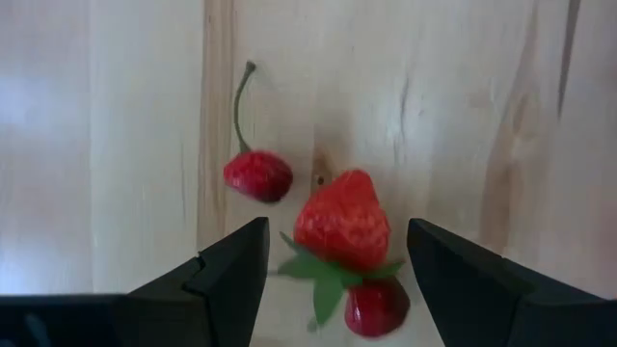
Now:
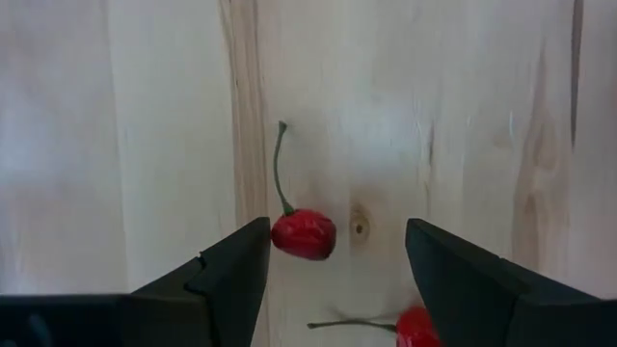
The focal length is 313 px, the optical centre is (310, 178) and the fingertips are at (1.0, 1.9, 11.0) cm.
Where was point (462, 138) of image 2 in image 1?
[438, 96]
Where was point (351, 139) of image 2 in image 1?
[320, 87]
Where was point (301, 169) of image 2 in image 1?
[265, 112]
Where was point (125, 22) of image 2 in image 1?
out of view
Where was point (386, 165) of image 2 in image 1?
[354, 116]
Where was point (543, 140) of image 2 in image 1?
[525, 109]
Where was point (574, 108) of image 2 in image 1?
[563, 77]
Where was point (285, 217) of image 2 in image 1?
[241, 156]
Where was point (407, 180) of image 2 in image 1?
[375, 134]
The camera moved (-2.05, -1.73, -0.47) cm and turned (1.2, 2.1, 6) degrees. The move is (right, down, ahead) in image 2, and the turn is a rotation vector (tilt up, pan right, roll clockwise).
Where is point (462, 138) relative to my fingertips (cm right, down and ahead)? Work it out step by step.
Match in image 1: (438, 96)
Lens distortion: small
Without the rotation = (438, 96) rotated by (-1.2, -2.1, -6) degrees = (415, 92)
Shift in x = 415 - 462 = -47 px
Pixels from centre = 415 - 310 = 105 px
Depth = (focal length * move right - pixels from centre * move ahead) / shift = (313 * (-2.05) - 105 * (-0.47)) / (-47) = (-641.65 - (-49.35)) / (-47) = -592.3 / (-47) = 12.6 cm
Right of the camera = (x - centre x) * depth / focal length = (462 - 310) * 12.6 / 313 = 6.1 cm
Down from the camera = (y - centre y) * depth / focal length = (138 - 178) * 12.6 / 313 = -1.6 cm
Offset = (right, down, depth) - fingertips = (6.1, -1.6, 12.6) - (1.0, 1.9, 11.0) = (5.1, -3.5, 1.6) cm
Between the fingers? no
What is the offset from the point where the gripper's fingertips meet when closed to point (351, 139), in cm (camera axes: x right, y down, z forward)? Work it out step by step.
Match in image 1: (320, 87)
Lens distortion: small
Without the rotation = (320, 87) rotated by (-1.2, -2.1, -6) degrees = (299, 94)
Shift in x = 299 - 351 = -52 px
Pixels from centre = 299 - 310 = -11 px
Depth = (focal length * move right - pixels from centre * move ahead) / shift = (313 * (-2.05) - (-11) * (-0.47)) / (-52) = (-641.65 - 5.17) / (-52) = -646.82 / (-52) = 12.4 cm
Right of the camera = (x - centre x) * depth / focal length = (351 - 310) * 12.4 / 313 = 1.6 cm
Down from the camera = (y - centre y) * depth / focal length = (139 - 178) * 12.4 / 313 = -1.5 cm
Offset = (right, down, depth) - fingertips = (1.6, -1.5, 12.4) - (1.0, 1.9, 11.0) = (0.6, -3.4, 1.4) cm
Between the fingers? no
